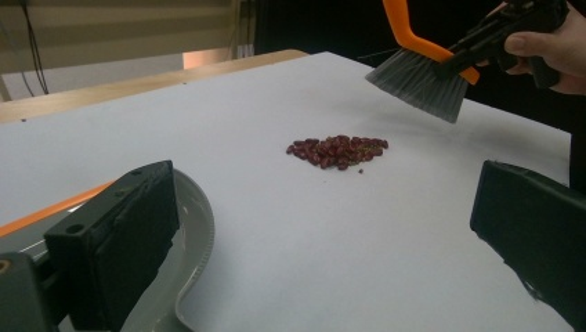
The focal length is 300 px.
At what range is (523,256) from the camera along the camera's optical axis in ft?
0.25

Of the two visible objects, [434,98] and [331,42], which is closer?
[434,98]

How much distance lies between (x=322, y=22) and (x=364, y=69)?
2.338 feet

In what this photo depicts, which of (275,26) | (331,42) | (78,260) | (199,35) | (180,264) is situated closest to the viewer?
(78,260)

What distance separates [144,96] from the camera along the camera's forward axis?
0.41 m

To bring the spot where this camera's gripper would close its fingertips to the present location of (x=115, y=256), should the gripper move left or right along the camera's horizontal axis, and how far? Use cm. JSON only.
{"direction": "left", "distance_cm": 4.7}

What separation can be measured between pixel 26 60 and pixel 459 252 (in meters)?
1.60

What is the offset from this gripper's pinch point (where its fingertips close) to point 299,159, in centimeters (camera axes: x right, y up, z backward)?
(-0.3, 0.9, -21.9)

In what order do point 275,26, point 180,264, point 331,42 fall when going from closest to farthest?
1. point 180,264
2. point 331,42
3. point 275,26

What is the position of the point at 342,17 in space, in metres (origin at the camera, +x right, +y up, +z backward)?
(0.191, 0.580, -1.165)

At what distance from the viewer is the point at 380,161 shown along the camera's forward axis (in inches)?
13.77

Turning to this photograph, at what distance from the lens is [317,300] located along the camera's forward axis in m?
0.20

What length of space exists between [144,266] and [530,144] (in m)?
0.54

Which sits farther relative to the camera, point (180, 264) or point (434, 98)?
point (434, 98)

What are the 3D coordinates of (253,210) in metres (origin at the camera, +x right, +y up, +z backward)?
(-0.034, -0.038, -0.257)

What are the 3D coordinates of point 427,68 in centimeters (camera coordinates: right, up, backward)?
(17.3, 12.6, -38.5)

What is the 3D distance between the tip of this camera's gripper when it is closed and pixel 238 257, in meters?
0.13

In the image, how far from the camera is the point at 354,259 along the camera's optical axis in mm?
229

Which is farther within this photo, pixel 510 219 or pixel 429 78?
pixel 429 78

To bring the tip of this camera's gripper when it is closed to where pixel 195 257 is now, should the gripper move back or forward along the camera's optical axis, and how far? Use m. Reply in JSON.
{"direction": "forward", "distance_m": 0.085}

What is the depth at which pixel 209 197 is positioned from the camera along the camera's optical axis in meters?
0.26

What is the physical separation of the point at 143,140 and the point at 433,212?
0.30m

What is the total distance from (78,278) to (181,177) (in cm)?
19.5

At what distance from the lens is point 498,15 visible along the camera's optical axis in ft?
1.20

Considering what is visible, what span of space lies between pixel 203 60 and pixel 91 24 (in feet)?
2.01

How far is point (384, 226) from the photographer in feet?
0.86

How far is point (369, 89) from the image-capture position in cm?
55.6
